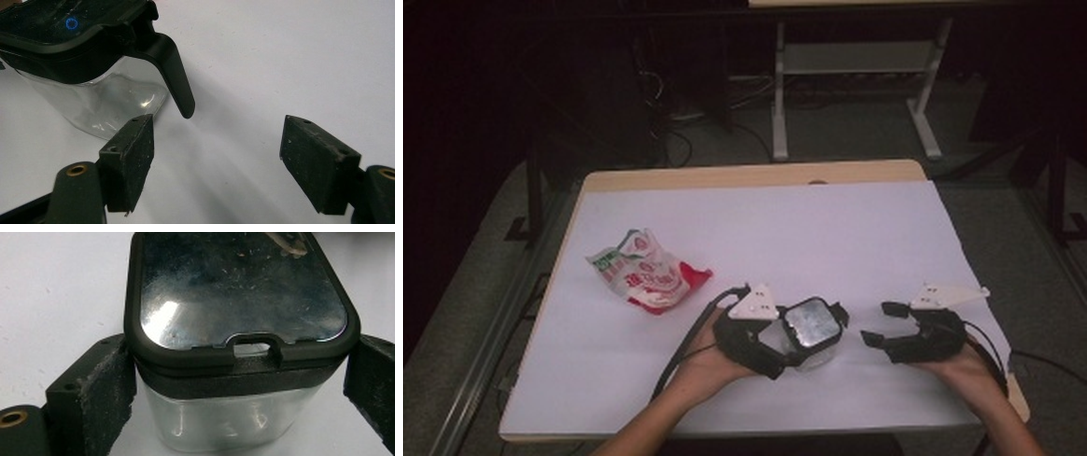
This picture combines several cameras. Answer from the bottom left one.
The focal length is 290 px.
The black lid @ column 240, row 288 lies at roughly 3 inches from the camera.
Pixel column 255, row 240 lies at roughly 4 inches from the camera.
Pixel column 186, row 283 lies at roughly 3 inches from the camera.
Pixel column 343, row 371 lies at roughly 7 inches from the camera.
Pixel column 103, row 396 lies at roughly 3 inches from the camera.
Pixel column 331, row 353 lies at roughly 3 inches from the camera.
